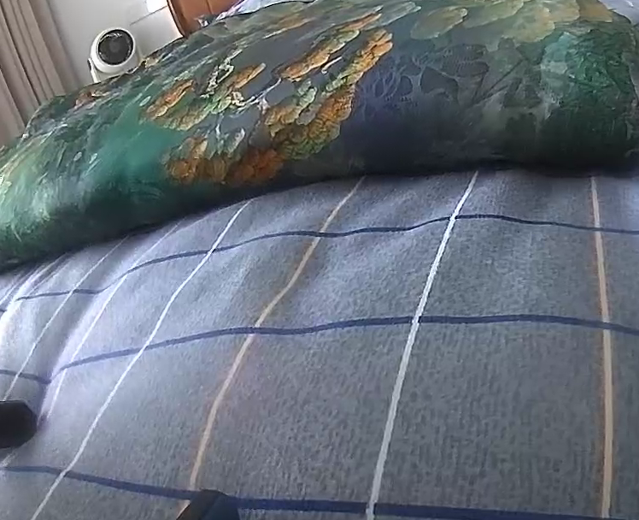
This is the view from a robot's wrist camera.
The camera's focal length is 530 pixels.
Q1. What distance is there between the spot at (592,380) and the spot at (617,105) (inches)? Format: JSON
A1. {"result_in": 4.7}

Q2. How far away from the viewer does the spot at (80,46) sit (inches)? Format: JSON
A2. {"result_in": 90.3}

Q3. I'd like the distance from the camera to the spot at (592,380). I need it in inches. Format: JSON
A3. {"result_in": 4.4}

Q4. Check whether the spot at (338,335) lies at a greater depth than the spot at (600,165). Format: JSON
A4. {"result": false}

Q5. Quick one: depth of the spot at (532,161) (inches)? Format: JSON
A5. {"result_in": 7.8}

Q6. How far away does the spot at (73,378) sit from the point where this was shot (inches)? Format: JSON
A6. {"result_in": 7.6}

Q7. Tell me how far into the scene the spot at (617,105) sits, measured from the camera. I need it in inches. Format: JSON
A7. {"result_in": 6.8}

